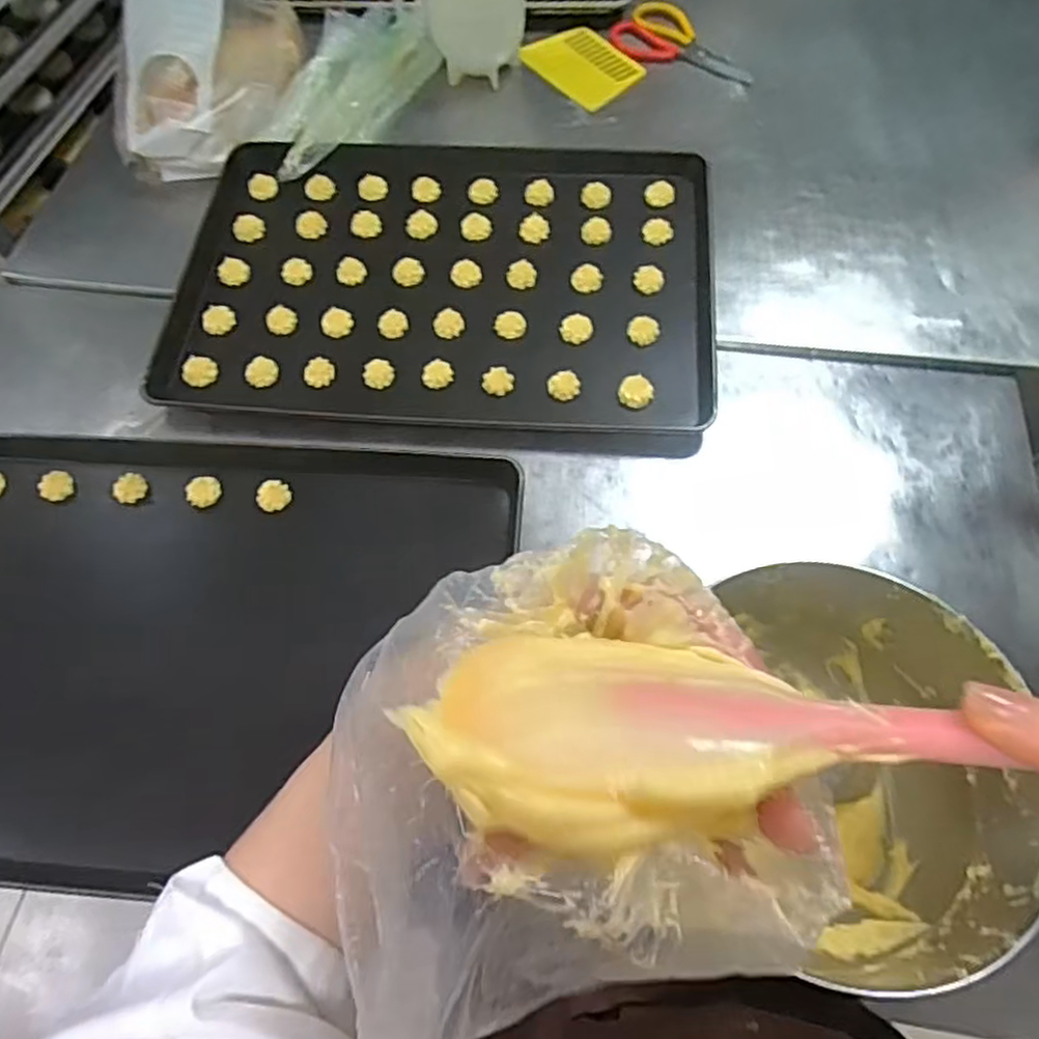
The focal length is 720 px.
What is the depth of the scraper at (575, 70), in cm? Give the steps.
Edges: (534, 41), (615, 100)
Physical size ≈ 14.2 cm
Apparent size = sqrt((615 - 534)^2 + (100 - 41)^2) = 100 px
Depth = focal length * physical size / apparent size = 720 * 14.2 / 100 = 102.2 cm
